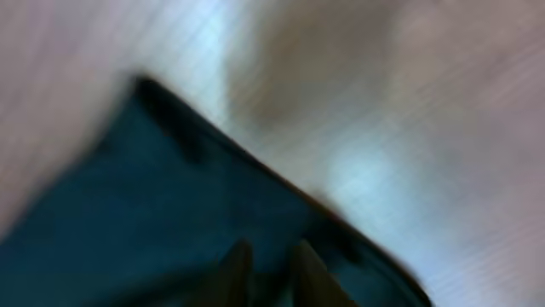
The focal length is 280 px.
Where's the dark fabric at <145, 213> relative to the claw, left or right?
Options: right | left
left
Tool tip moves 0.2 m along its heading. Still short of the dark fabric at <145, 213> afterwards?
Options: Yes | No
No
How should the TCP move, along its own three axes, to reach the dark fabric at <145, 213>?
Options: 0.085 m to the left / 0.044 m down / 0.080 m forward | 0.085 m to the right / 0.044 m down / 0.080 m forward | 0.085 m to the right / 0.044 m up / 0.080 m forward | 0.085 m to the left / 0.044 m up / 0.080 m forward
0.085 m to the left / 0.044 m down / 0.080 m forward
